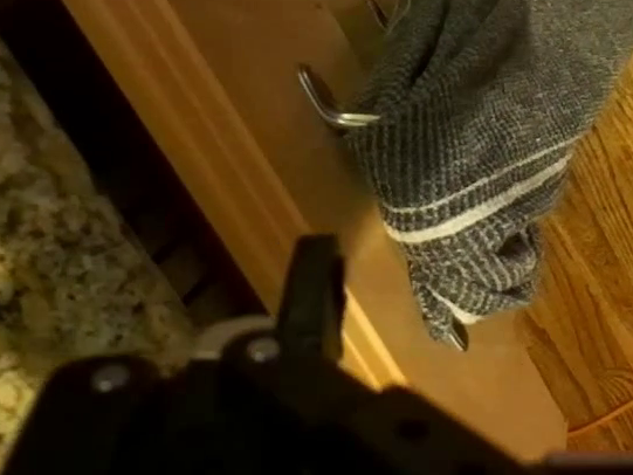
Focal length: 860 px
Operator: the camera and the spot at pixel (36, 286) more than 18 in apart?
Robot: no
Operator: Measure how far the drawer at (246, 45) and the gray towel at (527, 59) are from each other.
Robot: About 6.2 in.
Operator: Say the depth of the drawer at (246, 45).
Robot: Approximately 11.3 in.
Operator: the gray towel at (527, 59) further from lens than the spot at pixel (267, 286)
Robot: yes
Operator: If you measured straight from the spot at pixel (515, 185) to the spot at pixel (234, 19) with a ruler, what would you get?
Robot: Around 4.9 in.
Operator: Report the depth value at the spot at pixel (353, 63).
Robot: Somewhere near 13.8 in.
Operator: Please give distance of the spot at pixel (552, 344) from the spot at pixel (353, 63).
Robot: It comes to 38.6 in.
